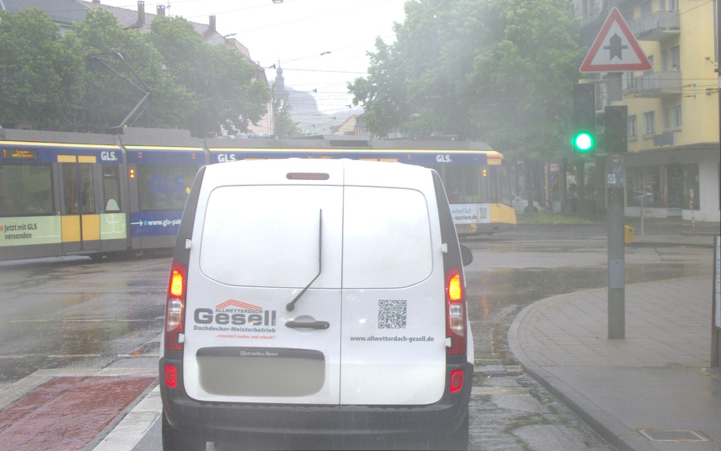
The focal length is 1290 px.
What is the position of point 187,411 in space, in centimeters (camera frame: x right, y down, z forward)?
(-91, 101, 686)

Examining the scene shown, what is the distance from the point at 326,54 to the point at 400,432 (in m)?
2.02

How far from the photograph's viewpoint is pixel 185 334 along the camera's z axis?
6.82m

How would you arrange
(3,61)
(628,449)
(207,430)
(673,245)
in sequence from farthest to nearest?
1. (3,61)
2. (673,245)
3. (628,449)
4. (207,430)

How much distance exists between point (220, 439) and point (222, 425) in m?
0.09

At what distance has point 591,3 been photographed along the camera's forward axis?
12021 millimetres

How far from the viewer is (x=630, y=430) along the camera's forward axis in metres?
8.61

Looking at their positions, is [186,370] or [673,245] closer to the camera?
[186,370]

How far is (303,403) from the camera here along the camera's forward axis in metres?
6.82

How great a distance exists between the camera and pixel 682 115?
38.5 feet

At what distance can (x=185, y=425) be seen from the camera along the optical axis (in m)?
6.81

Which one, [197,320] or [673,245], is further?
[673,245]

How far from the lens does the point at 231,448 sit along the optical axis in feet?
22.3

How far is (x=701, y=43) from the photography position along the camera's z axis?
1166 cm

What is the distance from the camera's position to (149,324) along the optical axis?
6.90 meters

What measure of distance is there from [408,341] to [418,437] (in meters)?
0.50

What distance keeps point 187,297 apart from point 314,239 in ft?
2.47

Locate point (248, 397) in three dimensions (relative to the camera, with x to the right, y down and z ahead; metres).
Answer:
(-0.58, 0.93, 6.83)

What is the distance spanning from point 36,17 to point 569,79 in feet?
113

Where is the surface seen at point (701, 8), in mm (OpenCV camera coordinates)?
(3102, -1910, 11625)

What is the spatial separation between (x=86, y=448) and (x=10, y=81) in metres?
73.6

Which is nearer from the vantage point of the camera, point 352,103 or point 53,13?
point 352,103

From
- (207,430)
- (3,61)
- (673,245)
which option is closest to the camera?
(207,430)
